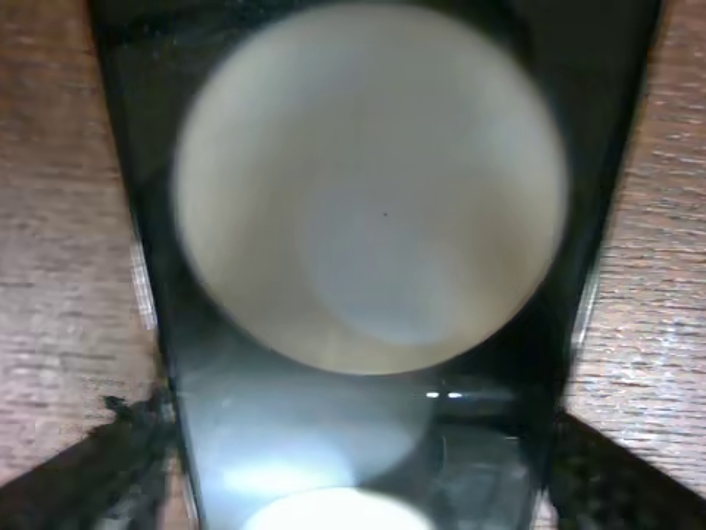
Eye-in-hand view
How far away does the surface at (46,412) sit from the point where this was shot (mm)? No need to be exact.
=> 98 millimetres
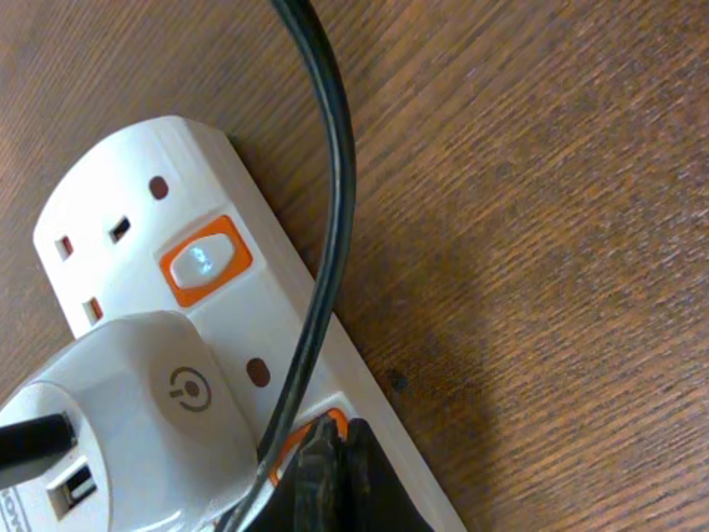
How far away does the surface at (272,399) sit from the point where this was shot (mm)? No need to be exact.
=> 107 millimetres
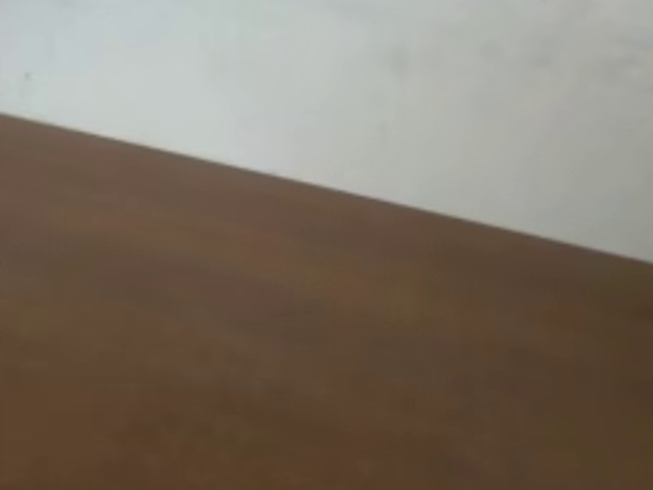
How far away does the surface at (444,102) sit from the point where this was shot (mm)? No need to be exact.
=> 605 millimetres
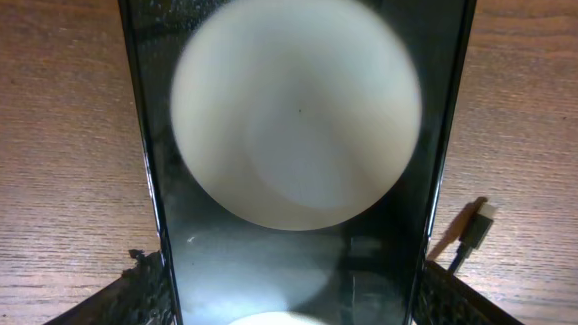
How far away does the surface at (254,313) sit from the point where this was shot (mm)? No need to be exact.
=> 89 millimetres
